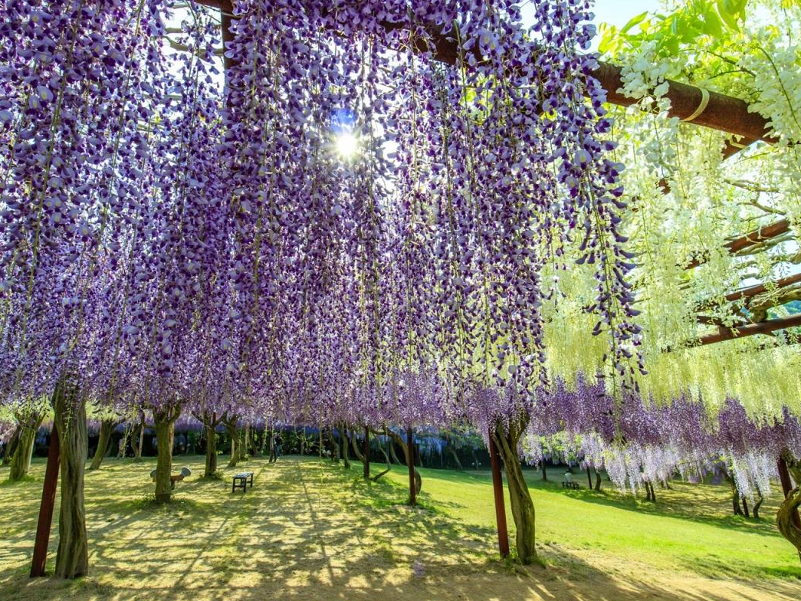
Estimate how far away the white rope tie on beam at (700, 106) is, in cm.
289.3
